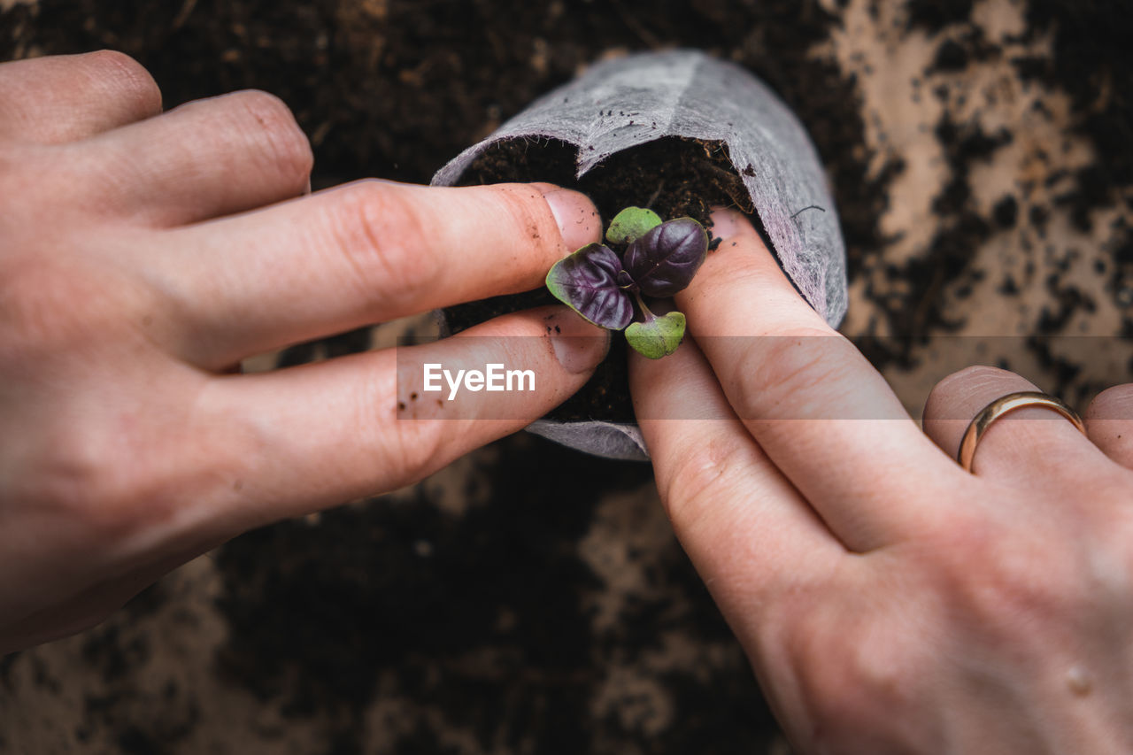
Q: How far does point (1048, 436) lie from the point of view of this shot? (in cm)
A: Point (1048, 436) sits about 11.5 centimeters away.
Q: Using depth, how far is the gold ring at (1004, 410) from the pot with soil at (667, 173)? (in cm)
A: Around 6.5 centimeters.
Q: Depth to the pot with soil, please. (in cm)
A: That's 13.7 centimeters.
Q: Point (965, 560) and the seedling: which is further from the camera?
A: The seedling.
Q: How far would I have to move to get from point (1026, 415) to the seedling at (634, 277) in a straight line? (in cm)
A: It comes to 6.3 centimeters.
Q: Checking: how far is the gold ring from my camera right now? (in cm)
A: I'd say 11.7 centimeters.
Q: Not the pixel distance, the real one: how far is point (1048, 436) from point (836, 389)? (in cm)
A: roughly 3.4 centimeters
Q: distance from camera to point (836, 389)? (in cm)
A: 11.0 centimeters, roughly.
